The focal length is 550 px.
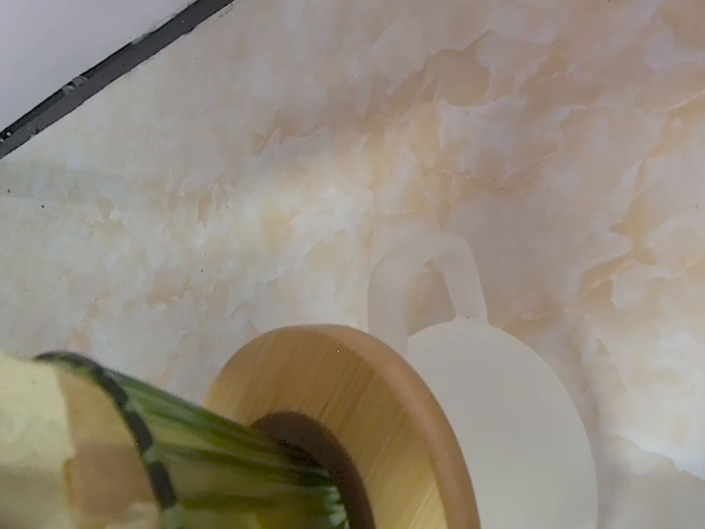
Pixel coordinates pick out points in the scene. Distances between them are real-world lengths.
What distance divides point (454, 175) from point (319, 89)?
0.10m

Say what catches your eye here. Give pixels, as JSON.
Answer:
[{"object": "frosted white mug", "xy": [515, 472]}, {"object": "green ribbed glass dripper", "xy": [241, 508]}]

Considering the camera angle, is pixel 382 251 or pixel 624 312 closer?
pixel 624 312

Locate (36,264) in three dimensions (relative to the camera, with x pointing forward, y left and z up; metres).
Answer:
(0.563, 0.265, 0.004)

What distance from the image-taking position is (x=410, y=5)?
0.848ft

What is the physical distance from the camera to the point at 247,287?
342mm

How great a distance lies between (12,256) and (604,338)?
1.894ft

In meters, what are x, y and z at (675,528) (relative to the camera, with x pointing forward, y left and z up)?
(0.168, -0.105, -0.081)

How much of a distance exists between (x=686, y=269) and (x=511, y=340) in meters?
0.07

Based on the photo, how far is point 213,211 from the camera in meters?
0.37

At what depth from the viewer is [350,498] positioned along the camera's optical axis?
0.14 m

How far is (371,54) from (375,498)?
8.16 inches

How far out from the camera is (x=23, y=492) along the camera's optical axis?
0.386 ft

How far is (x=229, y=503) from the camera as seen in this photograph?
105 millimetres

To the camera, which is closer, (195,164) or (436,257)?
(436,257)

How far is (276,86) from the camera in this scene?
0.33m

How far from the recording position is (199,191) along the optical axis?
0.38m
